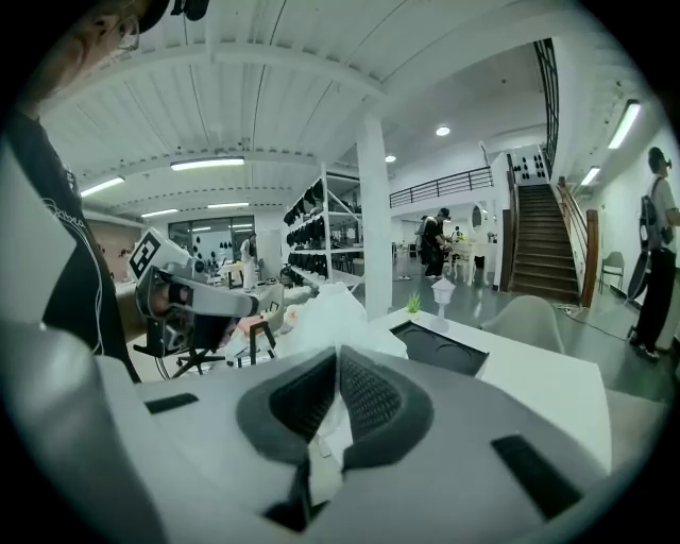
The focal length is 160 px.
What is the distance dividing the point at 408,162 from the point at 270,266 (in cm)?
769.9

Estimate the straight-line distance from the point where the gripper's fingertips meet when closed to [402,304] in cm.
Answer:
217.1

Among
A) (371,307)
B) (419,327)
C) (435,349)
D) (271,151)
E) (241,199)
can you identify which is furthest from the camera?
(241,199)

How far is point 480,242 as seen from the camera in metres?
2.32

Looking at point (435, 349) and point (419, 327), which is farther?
point (419, 327)

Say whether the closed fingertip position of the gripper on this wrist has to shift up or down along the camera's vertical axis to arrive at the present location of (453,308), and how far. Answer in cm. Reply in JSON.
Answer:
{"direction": "down", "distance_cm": 43.9}

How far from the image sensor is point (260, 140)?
197.0 cm

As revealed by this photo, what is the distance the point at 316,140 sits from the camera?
221.5cm

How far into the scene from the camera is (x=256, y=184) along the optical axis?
364.9 centimetres

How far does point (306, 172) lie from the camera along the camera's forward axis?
10.933 feet

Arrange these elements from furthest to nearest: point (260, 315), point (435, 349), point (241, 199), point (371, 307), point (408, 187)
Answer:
point (408, 187) > point (241, 199) > point (371, 307) > point (260, 315) > point (435, 349)

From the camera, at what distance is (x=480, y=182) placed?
4.35 meters

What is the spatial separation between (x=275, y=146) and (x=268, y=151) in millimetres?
200

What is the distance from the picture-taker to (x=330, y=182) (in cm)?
175.3

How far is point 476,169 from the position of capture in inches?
170.67

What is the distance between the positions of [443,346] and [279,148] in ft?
10.70

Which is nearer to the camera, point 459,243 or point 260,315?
point 260,315

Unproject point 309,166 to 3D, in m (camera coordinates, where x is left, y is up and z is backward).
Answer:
(0.589, 1.949, -2.702)

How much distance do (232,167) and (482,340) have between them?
4.15 m

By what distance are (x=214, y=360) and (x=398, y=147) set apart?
8.29 metres

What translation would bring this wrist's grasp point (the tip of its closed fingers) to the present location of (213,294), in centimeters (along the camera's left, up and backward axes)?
(13.1, 2.5, -3.9)

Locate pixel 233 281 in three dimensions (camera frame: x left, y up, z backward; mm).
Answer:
(3618, -393, -4804)

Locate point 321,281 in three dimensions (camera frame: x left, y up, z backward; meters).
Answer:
(0.235, -0.141, -1.917)

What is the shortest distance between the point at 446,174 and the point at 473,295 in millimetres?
5982

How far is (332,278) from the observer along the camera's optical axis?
1.73 metres

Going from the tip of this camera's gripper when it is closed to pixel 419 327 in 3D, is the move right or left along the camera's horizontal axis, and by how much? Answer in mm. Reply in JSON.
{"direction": "right", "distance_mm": 232}

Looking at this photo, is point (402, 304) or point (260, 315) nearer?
point (260, 315)
